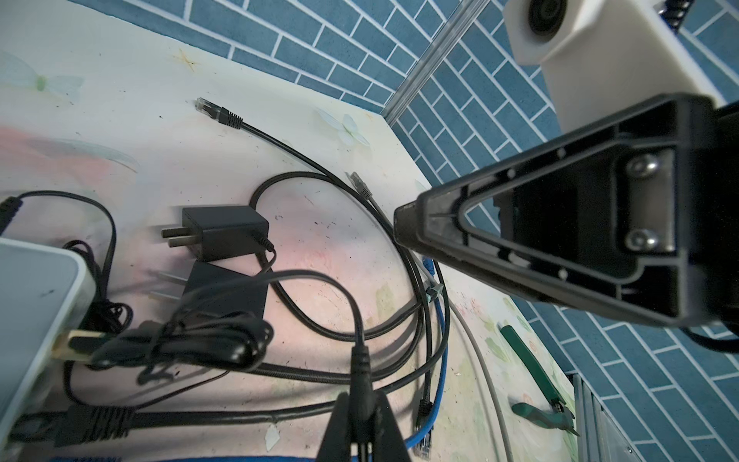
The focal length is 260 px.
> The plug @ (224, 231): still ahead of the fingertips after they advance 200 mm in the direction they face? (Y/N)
N
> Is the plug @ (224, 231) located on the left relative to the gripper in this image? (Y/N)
Y
